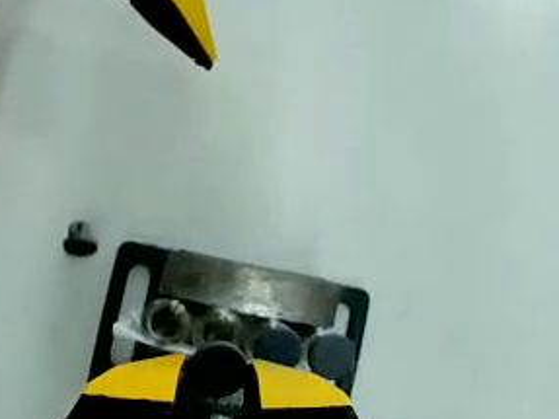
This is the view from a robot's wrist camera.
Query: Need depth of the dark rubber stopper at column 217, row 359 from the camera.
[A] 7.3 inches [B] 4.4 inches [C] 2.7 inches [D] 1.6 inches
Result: [B]
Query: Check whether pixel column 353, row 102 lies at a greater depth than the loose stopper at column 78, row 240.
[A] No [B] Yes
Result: [B]
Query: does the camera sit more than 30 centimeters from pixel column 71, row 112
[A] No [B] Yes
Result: [A]
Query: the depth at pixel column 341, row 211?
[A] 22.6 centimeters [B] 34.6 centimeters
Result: [A]
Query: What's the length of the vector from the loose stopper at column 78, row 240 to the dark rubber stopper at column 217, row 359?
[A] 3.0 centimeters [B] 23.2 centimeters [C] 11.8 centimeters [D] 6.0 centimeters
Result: [C]
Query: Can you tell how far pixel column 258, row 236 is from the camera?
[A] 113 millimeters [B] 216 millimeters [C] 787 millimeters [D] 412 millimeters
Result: [B]
